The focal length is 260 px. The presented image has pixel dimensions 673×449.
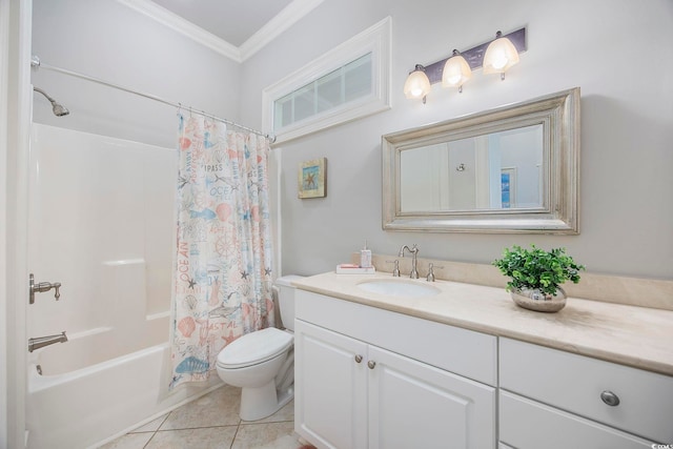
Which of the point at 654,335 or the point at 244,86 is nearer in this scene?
the point at 654,335

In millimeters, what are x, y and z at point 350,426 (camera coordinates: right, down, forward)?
(60, 858, 1085)

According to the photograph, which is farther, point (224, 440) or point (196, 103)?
point (196, 103)

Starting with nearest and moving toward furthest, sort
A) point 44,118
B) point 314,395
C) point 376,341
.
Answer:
1. point 376,341
2. point 314,395
3. point 44,118

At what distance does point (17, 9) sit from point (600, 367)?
1.92m

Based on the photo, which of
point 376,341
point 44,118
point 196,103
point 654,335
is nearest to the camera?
point 654,335

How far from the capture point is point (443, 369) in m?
0.86

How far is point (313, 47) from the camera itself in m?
1.96

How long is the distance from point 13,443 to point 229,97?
266 cm

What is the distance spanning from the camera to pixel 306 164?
1.97m

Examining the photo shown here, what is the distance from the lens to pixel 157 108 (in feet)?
7.01

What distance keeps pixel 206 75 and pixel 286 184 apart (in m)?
1.37

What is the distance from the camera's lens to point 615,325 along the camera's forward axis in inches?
29.1

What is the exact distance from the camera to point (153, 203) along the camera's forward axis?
2.06m

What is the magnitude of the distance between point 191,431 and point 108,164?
1.86m

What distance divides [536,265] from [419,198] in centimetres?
69

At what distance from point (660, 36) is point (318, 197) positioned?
1.68m

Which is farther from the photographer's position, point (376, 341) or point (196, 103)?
point (196, 103)

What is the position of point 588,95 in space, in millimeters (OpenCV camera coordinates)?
(980, -503, 993)

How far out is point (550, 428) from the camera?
0.67 meters

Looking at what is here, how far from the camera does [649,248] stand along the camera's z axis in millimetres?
910

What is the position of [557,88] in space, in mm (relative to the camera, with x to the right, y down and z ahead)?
(911, -558, 1050)

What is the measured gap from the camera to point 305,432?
1.25 meters
